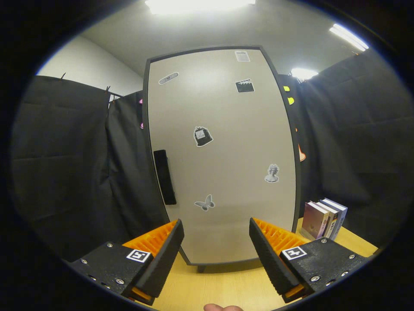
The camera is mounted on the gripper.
Tell me how far into the scene the point at <296, 92> sits, measured from the camera. 964 millimetres
What's the range from the camera to the point at <118, 117>? 979 millimetres
How far is the point at <124, 188> from me, looking through this camera? 840 millimetres
For this image, is the camera closer to the point at <109, 111> or not, when compared with the point at <329, 100>? no
